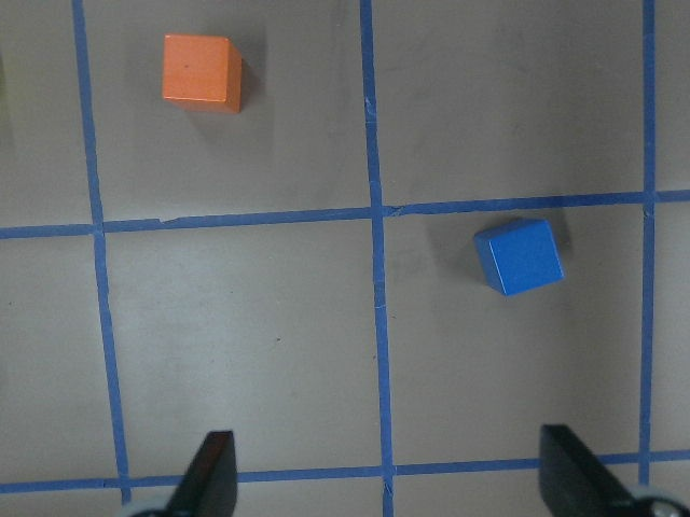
How far does the surface at [562, 85] lie from the point of view of this shot? Roughly is fine. Roughly 424 millimetres.
How far does the surface at [343, 435] lie from the point of view of this shot? Roughly is fine. Roughly 459 millimetres.
How far does the surface at [642, 252] lie from the point of view of this shot? Roughly is fine. Roughly 439 millimetres.
How far does the surface at [291, 199] lie from the point of view of this shot? Roughly is fine. Roughly 436 millimetres.
How far does the surface at [423, 137] lie from the point of view of this shot? Roughly is fine. Roughly 429 millimetres.
